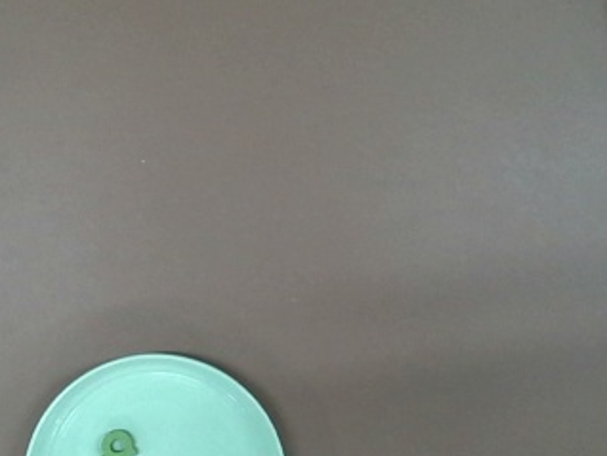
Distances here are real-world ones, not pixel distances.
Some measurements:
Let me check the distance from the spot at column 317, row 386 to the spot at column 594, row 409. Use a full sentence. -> The spot at column 317, row 386 and the spot at column 594, row 409 sit about 22.6 cm from each other.
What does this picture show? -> A pale green round plate with a small green letter-shaped piece on it sits at the bottom left of a plain brownish-grey surface, partly cut off by the photo's edge.
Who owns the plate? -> The photo doesn't show who owns it, so I can't tell.
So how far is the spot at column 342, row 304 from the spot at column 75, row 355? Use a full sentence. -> Measured in 3D, the distance from the spot at column 342, row 304 to the spot at column 75, row 355 is 21.6 cm.
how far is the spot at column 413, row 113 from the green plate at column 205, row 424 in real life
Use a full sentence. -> The vector from the green plate at column 205, row 424 to the spot at column 413, row 113 has a length of 29.9 cm.
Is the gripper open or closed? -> No gripper is visible in the photo, so I can't tell.
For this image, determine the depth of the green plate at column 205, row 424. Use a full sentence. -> From the lens, the green plate at column 205, row 424 is about 56.9 cm away.
